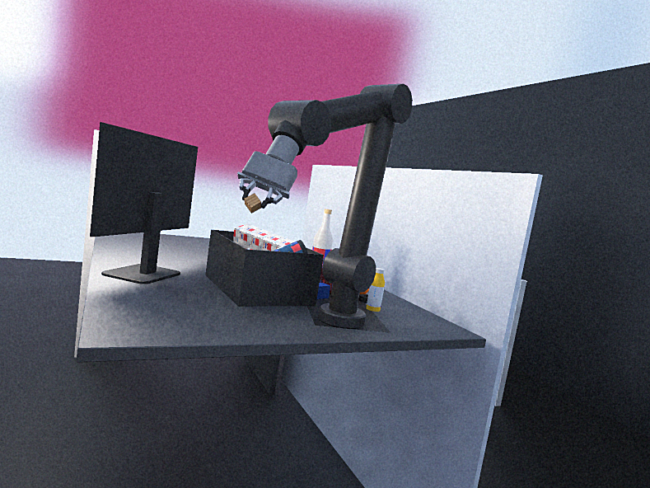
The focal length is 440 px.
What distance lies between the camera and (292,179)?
3.274 feet

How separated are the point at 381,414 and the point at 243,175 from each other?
1345 millimetres

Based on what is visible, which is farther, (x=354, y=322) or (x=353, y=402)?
(x=353, y=402)

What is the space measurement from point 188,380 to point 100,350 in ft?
6.534

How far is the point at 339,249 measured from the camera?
50.97 inches

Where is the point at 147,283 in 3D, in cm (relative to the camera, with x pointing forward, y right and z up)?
(138.2, -55.4, -12.2)

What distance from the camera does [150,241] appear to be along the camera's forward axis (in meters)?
1.446

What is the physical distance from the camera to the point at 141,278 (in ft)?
4.600

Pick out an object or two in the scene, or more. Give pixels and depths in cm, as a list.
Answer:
- monitor (142,194): 140.4 cm
- bottle (376,291): 146.5 cm
- cube (253,203): 96.0 cm

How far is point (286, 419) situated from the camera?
8.002 feet

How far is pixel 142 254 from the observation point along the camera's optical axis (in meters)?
1.452

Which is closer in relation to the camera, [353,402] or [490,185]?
[490,185]

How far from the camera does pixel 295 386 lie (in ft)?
8.923

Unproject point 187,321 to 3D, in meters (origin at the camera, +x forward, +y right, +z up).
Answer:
(1.103, -0.344, -0.192)

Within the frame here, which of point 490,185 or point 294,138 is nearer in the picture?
point 294,138

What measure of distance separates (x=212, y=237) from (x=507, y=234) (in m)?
0.997

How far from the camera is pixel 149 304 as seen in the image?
3.891 feet

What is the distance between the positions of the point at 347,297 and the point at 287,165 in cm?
44.2
